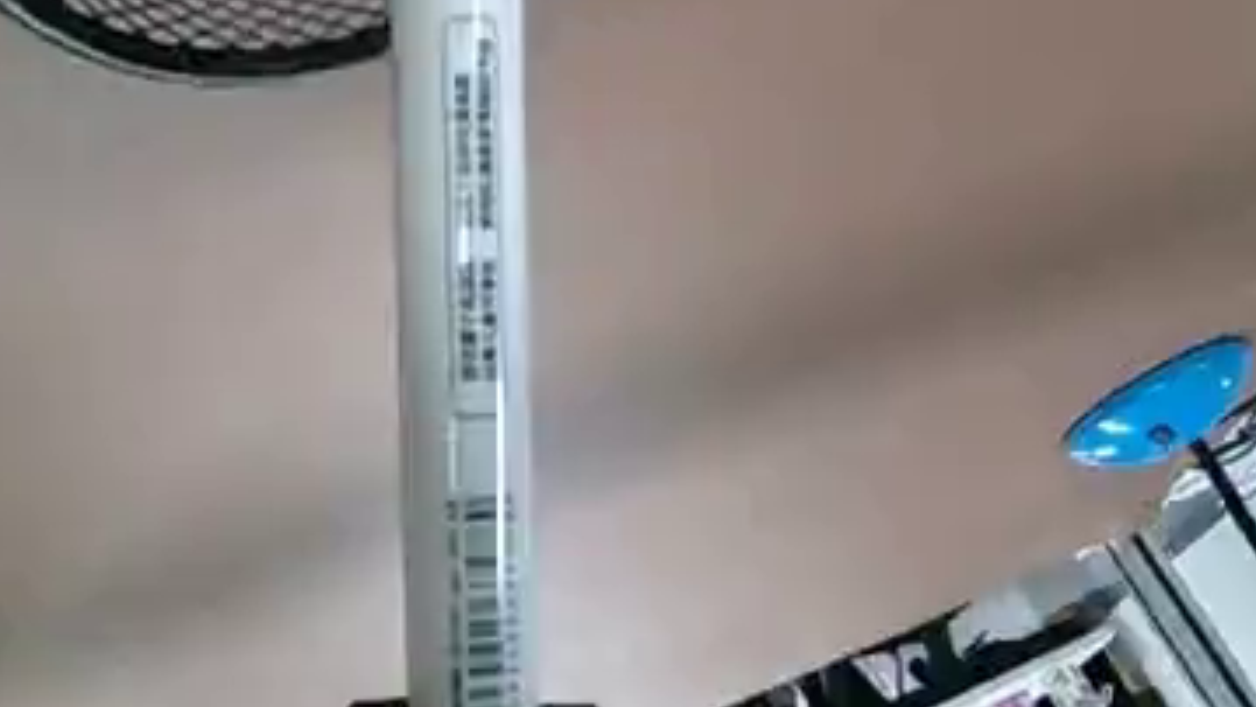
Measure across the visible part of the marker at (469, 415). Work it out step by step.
Physical size ≈ 1.3 cm
Opposite edges: (403, 417), (525, 415)
Size in pixels = √((525 - 403)² + (417 - 415)²) = 122 px
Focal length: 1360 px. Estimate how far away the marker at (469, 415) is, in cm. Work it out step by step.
Depth = focal length · physical size / size in pixels = 1360 · 1.3 / 122 = 14.5 cm
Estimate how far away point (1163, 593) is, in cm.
128.6
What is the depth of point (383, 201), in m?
0.383
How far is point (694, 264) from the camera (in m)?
0.493
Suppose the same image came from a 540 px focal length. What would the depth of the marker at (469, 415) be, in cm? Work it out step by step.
Depth = focal length · physical size / size in pixels = 540 · 1.3 / 122 = 5.8 cm
